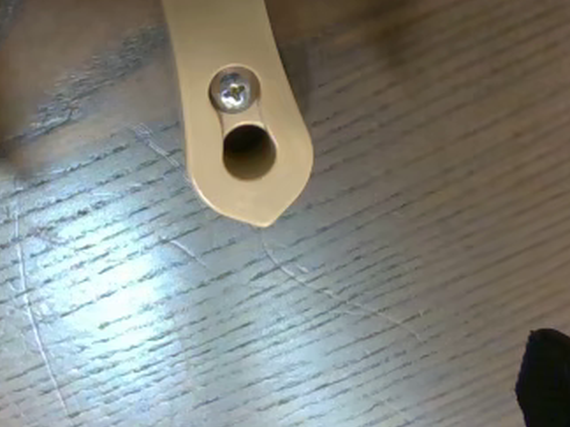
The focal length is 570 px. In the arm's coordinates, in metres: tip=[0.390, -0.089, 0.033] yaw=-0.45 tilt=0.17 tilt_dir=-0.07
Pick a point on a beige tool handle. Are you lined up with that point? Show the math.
Beige tool handle: pixel (250, 153)
Where the gripper would land: (214, 249)
Offset right in the image ≈ 0.006 m
Offset up in the image ≈ 0.029 m
Image right, in the arm's axes = (cos(yaw), sin(yaw)) = (cos(-0.45), sin(-0.45)) = (0.900, -0.435)
Image up, in the arm's axes = (-sin(yaw), cos(yaw)) = (0.435, 0.900)
Move = offset right * image right + offset up * image up = 0.006 * (0.900, -0.435) + 0.029 * (0.435, 0.900) = (0.018, 0.023) m
Goal = tip + move = (0.390, -0.089) + (0.018, 0.023) = (0.408, -0.066) m
Length of the move = sqrt(0.018^2 + 0.023^2) = 0.029 m
Lined up (within 0.02 m)? 0.029 >= 0.02, so no
